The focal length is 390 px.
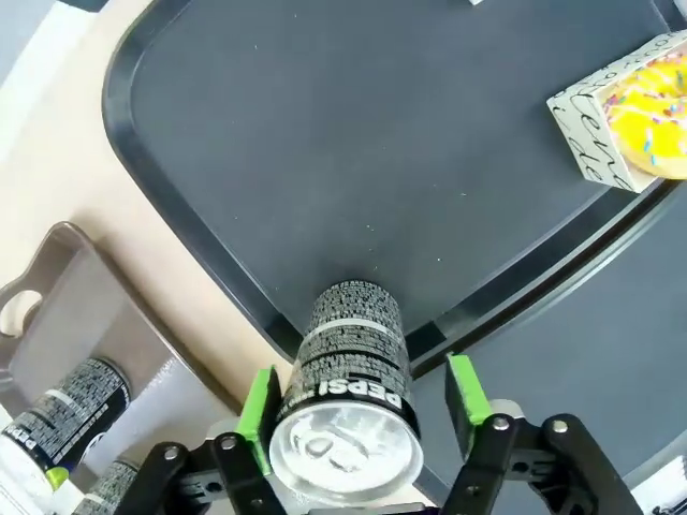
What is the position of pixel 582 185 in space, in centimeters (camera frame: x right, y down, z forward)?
(13.4, -5.3, 19.3)

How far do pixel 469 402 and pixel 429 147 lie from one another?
5.37 inches

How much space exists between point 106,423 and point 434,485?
0.253 m

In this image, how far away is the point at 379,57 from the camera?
7.04 inches

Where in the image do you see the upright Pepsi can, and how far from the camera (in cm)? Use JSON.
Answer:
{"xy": [346, 354], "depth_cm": 12.5}

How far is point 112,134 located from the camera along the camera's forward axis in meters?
0.195

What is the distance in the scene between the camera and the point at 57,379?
10.74 inches

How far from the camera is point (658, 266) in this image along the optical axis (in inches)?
8.05

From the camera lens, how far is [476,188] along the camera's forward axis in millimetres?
199

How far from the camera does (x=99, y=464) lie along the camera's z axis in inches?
12.19

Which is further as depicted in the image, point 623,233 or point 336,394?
point 623,233

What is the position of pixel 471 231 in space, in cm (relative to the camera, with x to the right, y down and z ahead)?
(6.7, -2.6, 20.8)

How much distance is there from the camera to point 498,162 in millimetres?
193

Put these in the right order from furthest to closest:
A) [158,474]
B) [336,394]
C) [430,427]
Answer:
[430,427]
[336,394]
[158,474]

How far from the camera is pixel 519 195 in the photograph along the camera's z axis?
19.9 centimetres

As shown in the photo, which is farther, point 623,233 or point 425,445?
point 425,445

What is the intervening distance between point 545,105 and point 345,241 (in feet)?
0.450

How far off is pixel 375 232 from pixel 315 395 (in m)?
0.121
